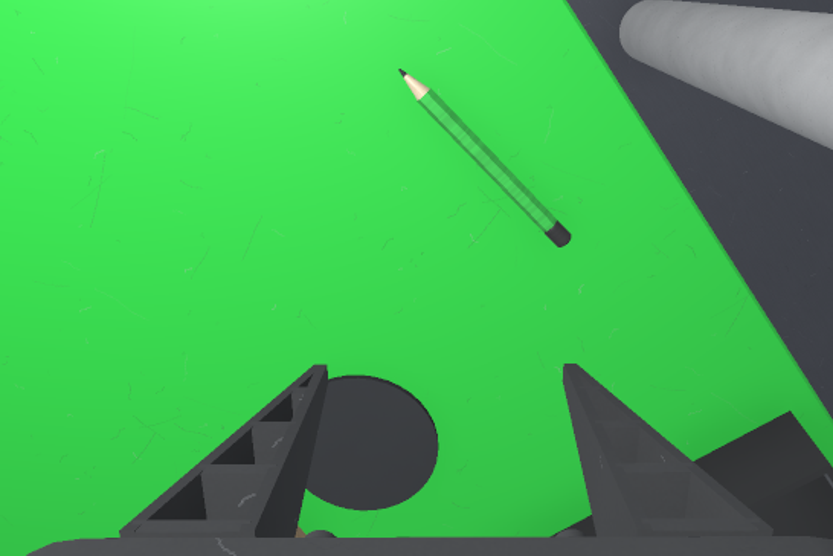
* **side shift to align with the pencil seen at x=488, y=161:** Right: 2.4 centimeters.
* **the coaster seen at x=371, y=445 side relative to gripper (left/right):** Left.
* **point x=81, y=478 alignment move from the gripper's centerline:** Left: 24.4 centimeters and down: 23.3 centimeters.
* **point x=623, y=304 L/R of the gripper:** Right.
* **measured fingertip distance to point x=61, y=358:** 36.4 centimeters.
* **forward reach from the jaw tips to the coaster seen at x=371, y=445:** 22.2 centimeters.
